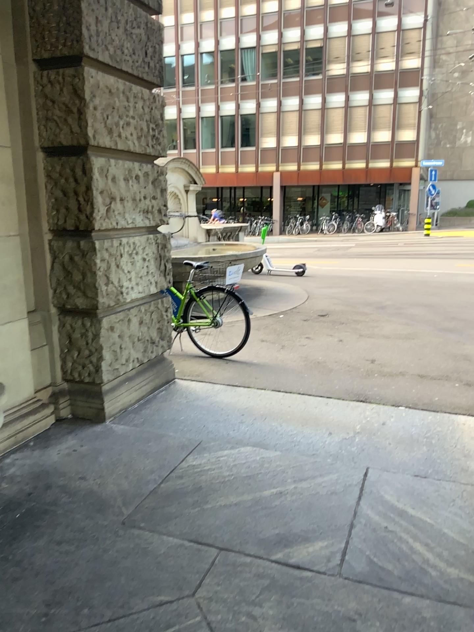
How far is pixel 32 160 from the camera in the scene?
10.6 ft

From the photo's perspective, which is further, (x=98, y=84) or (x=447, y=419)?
(x=447, y=419)

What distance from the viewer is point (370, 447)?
3104mm

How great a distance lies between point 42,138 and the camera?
3.31 meters

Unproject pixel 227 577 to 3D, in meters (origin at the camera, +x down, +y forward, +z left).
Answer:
(1.04, 2.02, 0.03)

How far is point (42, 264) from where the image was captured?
3.41 metres

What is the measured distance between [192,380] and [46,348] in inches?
51.4

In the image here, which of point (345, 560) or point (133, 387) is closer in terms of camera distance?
point (345, 560)

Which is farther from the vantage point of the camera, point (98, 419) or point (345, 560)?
point (98, 419)

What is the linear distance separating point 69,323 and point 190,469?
4.49 ft

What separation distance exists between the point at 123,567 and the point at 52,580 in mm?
270

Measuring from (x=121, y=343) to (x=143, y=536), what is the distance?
1.66 meters

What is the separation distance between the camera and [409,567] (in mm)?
2068

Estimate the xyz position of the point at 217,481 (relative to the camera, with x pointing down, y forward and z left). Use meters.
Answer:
(0.89, 2.70, 0.10)

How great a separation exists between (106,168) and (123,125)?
1.09 ft

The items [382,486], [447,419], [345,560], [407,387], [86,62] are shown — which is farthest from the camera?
[407,387]

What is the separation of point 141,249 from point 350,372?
205cm

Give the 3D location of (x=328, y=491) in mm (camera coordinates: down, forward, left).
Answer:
(911, 2615, -462)

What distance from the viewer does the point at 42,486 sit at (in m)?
2.68

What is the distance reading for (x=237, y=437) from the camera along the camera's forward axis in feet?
10.6

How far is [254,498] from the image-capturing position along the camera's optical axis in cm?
255

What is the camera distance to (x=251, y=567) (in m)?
2.07

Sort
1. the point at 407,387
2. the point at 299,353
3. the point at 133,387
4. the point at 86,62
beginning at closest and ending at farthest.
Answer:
the point at 86,62 → the point at 133,387 → the point at 407,387 → the point at 299,353
